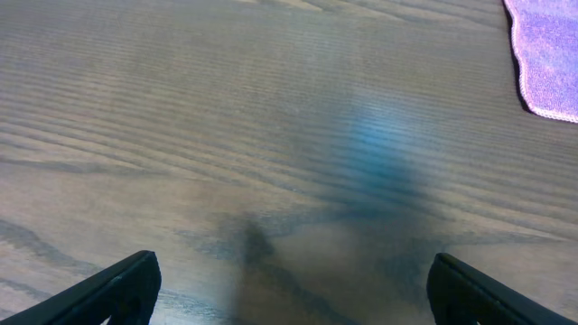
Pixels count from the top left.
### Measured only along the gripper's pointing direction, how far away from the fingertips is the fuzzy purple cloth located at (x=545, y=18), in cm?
21.8

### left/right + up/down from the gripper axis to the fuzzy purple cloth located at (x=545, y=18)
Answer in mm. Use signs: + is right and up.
(225, 74)

